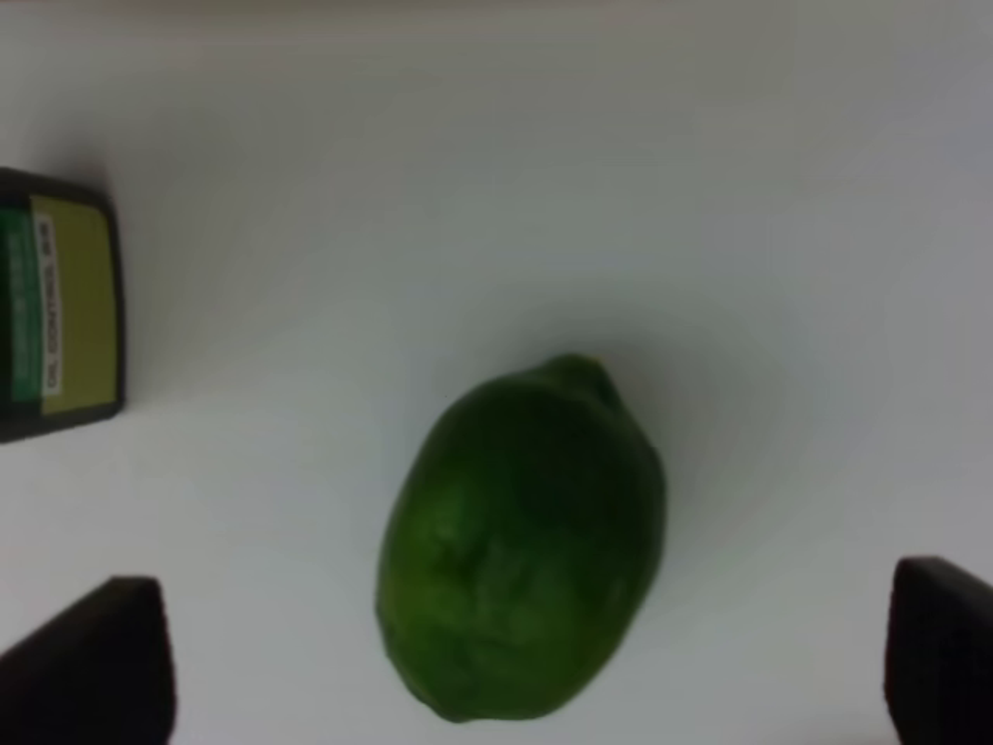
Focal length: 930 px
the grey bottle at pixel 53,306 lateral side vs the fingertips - Left.
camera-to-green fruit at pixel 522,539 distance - 19.9 centimeters.
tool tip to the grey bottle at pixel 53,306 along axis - 12.2 centimeters.
